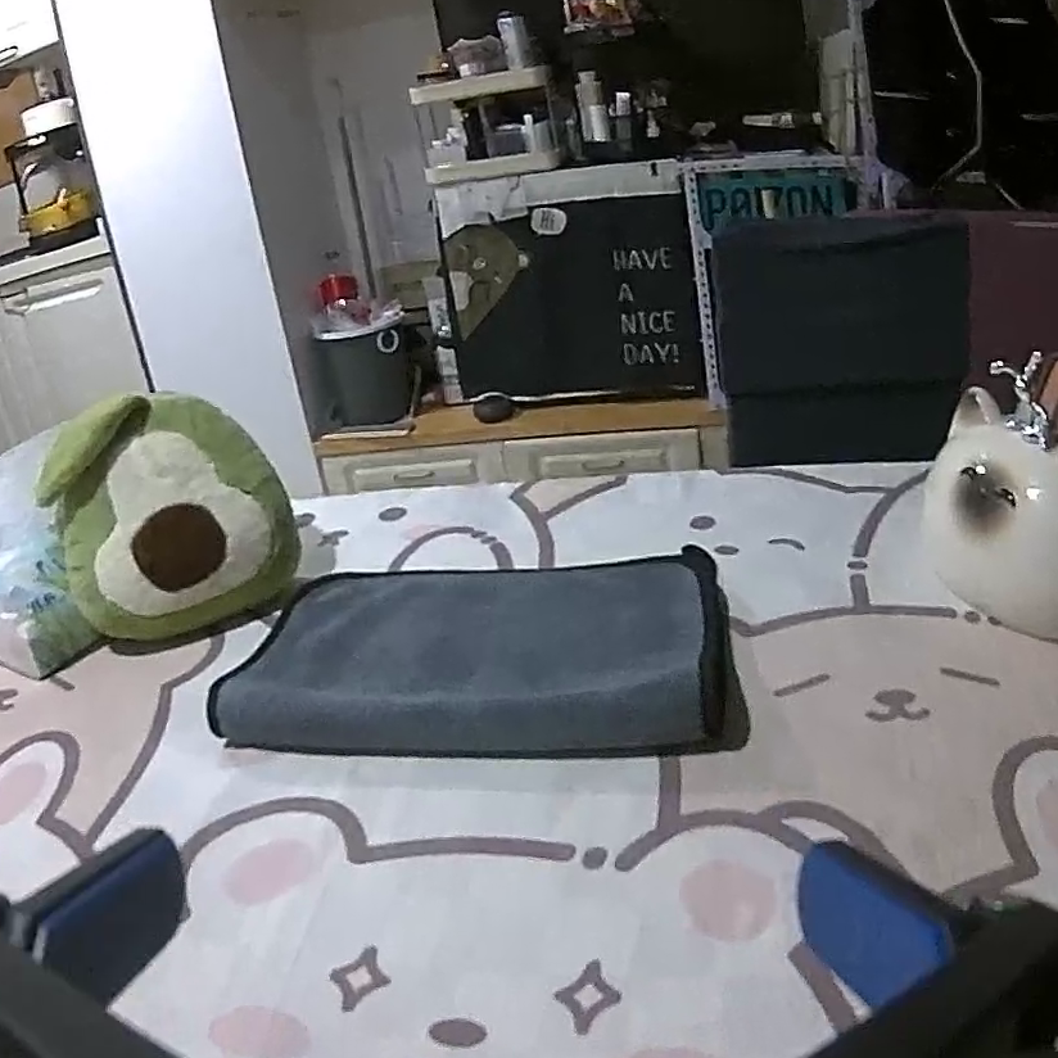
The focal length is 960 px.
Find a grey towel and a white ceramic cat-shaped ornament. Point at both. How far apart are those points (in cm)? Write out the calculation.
Grey towel: at (611, 659), depth: about 54.8 cm
White ceramic cat-shaped ornament: at (1047, 537), depth: about 47.6 cm
Offset across the image: about 25.6 cm
Depth offset = 54.8 - 47.6 = 7.2 cm
Total distance = sqrt(offset across the image^2 + depth offset^2) = sqrt(25.6^2 + 7.2^2) = 26.6 cm
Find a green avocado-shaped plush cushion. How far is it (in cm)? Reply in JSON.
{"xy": [176, 520], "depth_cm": 64.5}
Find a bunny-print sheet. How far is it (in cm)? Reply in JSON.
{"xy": [447, 931], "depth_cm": 41.2}
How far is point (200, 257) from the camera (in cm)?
216.8
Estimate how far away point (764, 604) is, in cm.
59.2
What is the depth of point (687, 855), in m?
0.427
